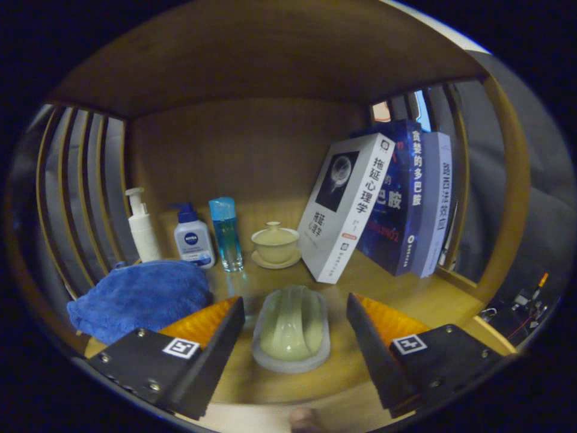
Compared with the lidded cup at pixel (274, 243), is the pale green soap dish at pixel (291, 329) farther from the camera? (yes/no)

No.

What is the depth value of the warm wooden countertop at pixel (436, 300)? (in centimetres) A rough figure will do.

18 cm.

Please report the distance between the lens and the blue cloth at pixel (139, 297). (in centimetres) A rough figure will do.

14 cm.

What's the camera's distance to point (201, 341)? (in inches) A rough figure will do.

3 in.

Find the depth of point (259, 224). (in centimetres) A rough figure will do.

39 cm.

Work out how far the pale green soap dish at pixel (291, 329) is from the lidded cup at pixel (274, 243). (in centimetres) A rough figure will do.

18 cm.

